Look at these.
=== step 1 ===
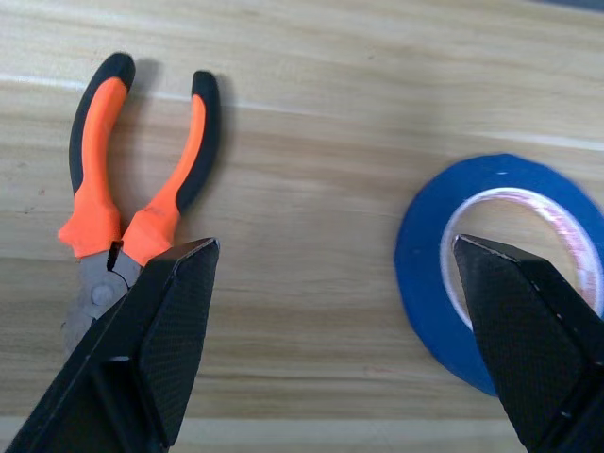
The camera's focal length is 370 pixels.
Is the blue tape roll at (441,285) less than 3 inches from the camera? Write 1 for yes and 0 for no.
0
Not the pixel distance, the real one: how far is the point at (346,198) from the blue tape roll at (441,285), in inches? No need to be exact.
2 inches
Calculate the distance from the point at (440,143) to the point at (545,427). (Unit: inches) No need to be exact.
6 inches
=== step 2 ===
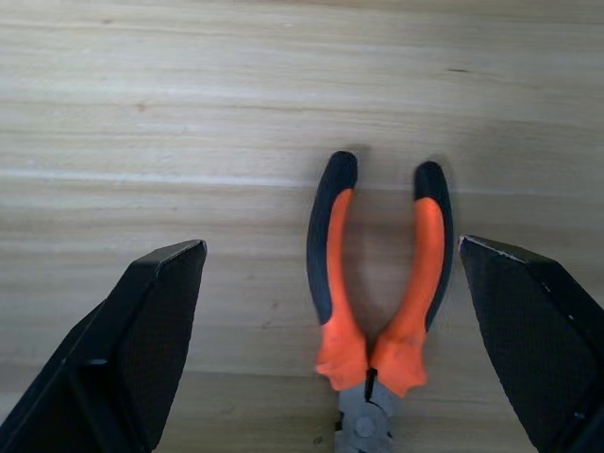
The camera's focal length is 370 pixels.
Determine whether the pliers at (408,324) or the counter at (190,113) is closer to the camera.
the pliers
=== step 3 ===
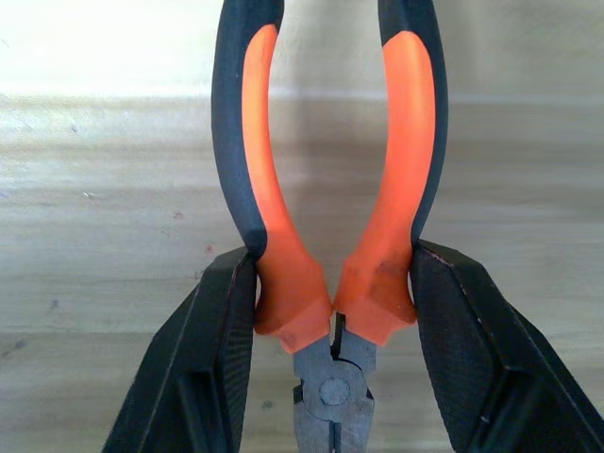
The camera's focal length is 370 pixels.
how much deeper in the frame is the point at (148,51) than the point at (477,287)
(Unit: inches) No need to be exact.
2 inches
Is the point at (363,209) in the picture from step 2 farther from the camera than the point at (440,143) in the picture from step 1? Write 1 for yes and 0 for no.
0
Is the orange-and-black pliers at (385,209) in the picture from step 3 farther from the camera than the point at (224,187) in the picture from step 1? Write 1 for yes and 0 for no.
0
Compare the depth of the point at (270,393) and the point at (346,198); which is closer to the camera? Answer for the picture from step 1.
the point at (270,393)
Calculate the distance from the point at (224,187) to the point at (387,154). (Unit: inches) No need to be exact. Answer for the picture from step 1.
3 inches
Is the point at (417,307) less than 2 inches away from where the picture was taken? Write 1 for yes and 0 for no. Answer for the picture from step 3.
0
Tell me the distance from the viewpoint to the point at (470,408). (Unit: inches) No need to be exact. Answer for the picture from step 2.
6 inches
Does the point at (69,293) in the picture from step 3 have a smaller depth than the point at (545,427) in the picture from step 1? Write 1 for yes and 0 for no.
0
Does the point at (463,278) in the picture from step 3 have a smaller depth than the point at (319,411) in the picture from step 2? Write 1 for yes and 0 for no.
1
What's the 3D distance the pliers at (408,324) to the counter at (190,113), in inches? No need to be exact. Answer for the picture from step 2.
5 inches
